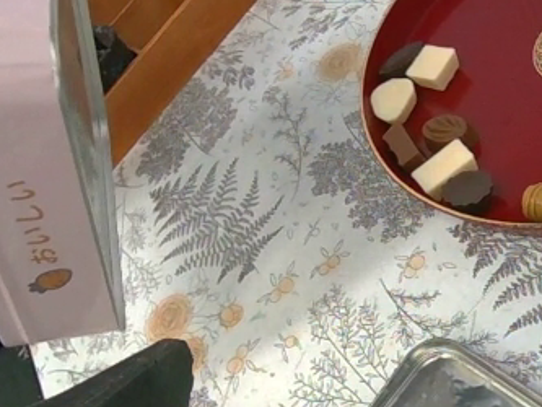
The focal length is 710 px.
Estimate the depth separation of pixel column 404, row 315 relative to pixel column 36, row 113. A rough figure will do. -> approx. 0.15 meters
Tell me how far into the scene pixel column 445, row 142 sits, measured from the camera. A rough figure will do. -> approx. 0.43 meters
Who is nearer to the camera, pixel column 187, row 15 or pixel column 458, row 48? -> pixel column 458, row 48
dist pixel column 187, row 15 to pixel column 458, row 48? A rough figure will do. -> approx. 0.26 meters
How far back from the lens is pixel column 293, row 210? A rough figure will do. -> approx. 0.50 meters
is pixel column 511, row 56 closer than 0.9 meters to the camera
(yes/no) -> yes
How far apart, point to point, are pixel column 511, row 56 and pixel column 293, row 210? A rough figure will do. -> approx. 0.18 meters
